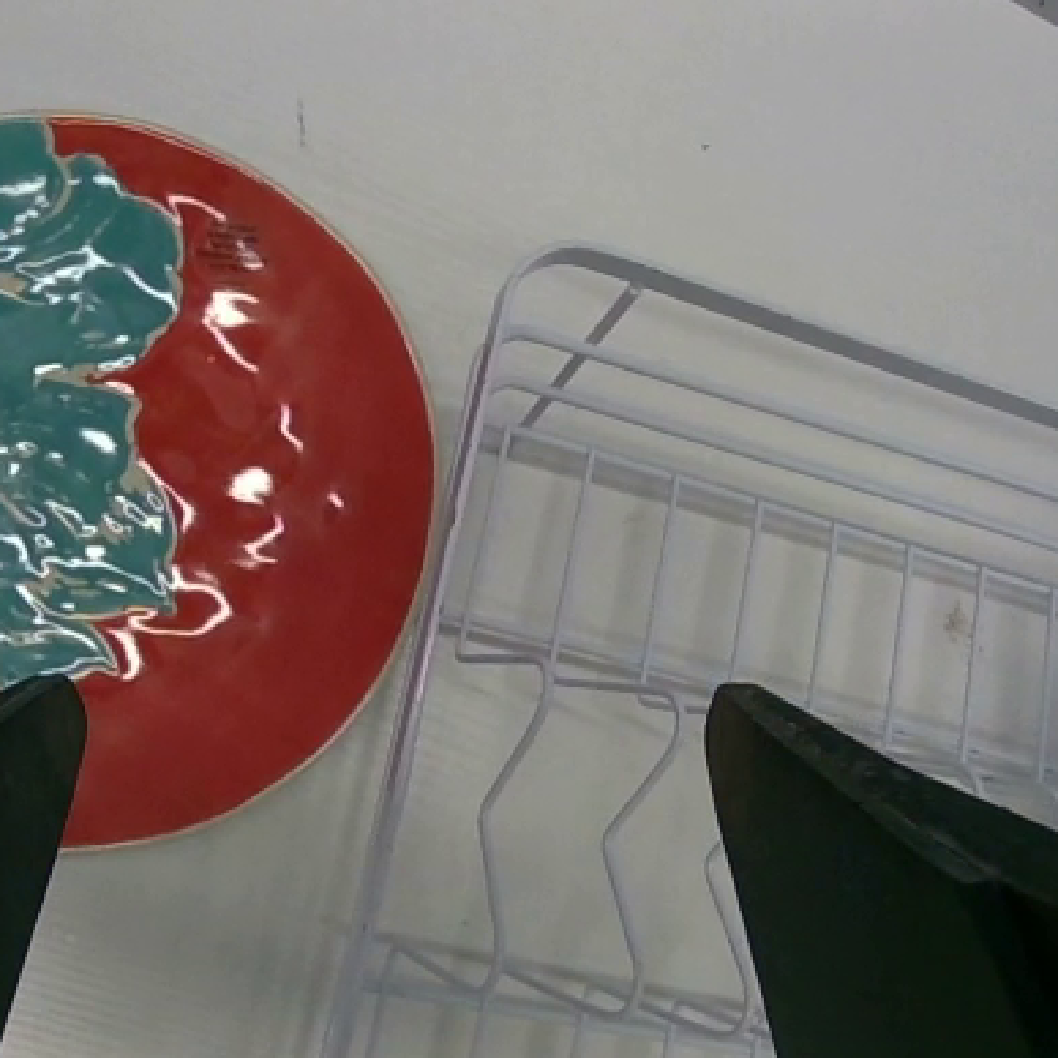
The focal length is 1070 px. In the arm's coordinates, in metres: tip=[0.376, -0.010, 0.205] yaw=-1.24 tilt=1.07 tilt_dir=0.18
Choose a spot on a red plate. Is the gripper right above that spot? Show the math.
Red plate: at (254, 454)
Going straight down, the gripper lands at: (271, 732)
Error right in the image ≈ -0.006 m
Error up in the image ≈ 0.084 m
Image right, in the arm's axes = (cos(yaw), sin(yaw)) = (cos(-1.24), sin(-1.24)) = (0.325, -0.946)
Image up, in the arm's axes = (-sin(yaw), cos(yaw)) = (0.946, 0.325)
Move = error right * image right + error up * image up = -0.006 * (0.325, -0.946) + 0.084 * (0.946, 0.325) = (0.078, 0.033) m
New position = tip + move = (0.376, -0.010) + (0.078, 0.033) = (0.454, 0.023) m
Distance to move = sqrt(0.078^2 + 0.033^2) = 0.085 m
Lined up (within 0.02 m)? 0.085 >= 0.02, so no
